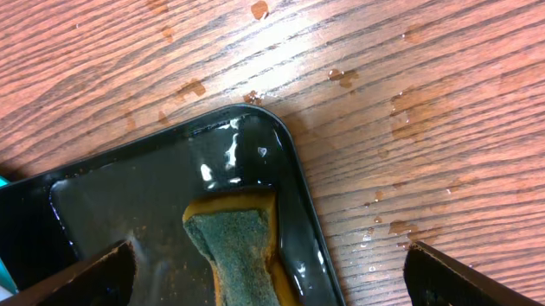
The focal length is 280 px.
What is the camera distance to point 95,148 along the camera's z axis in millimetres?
189

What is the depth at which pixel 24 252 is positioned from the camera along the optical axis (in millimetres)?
174

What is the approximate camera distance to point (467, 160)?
0.166m

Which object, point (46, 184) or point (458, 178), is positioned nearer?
point (458, 178)

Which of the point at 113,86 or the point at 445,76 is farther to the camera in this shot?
the point at 113,86

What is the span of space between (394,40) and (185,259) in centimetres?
19.4

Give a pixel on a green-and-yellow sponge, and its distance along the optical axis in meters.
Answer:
(241, 249), 0.160 meters

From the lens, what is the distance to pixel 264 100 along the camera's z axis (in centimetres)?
17.1

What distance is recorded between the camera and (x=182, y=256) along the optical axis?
0.644ft

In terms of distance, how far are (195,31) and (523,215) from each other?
22.6 centimetres

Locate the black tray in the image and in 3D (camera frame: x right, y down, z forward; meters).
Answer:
(125, 197), at (-0.101, 0.031, 0.190)

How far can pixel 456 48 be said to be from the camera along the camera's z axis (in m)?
0.154

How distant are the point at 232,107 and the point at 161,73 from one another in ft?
0.164

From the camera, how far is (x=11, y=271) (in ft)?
0.543

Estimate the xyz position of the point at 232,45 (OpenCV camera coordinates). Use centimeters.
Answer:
(-2.4, -6.4, 16.5)

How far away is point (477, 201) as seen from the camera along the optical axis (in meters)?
0.171

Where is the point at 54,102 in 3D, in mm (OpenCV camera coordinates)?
(-146, -34, 185)

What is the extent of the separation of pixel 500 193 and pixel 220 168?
0.561ft
